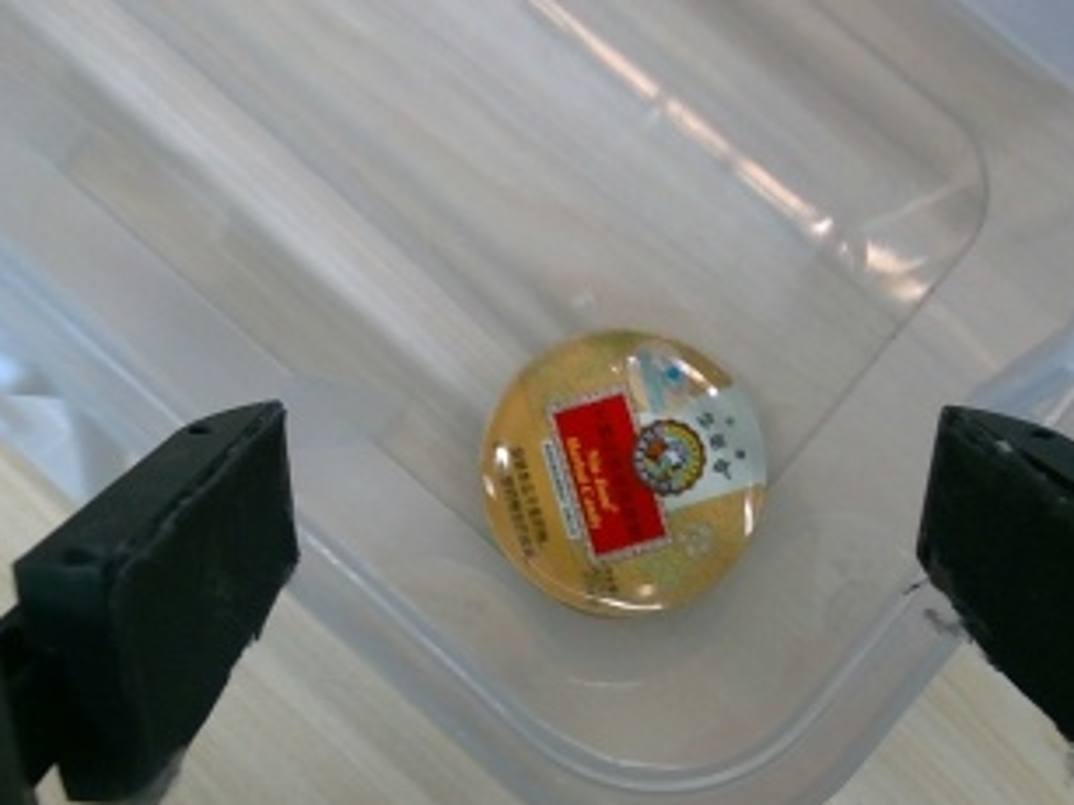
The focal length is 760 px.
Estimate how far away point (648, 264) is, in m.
0.212
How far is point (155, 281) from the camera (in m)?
0.215
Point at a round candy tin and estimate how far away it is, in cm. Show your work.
Pixel: (620, 470)
Endpoints: (484, 474), (764, 474)
Apparent span = 764 - 484 = 280 px
Real span: about 6.7 cm
Depth = focal length * real span / apparent span = 760 * 6.7 / 280 = 18.2 cm
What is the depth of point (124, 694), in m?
0.064
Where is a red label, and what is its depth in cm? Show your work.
Pixel: (596, 425)
Endpoints: (587, 402), (631, 550)
Apparent span = sqrt((631 - 587)^2 + (550 - 402)^2) = 154 px
Real span: about 3.7 cm
Depth = focal length * real span / apparent span = 760 * 3.7 / 154 = 18.3 cm
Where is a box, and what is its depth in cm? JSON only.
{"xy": [190, 194], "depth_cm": 21.6}
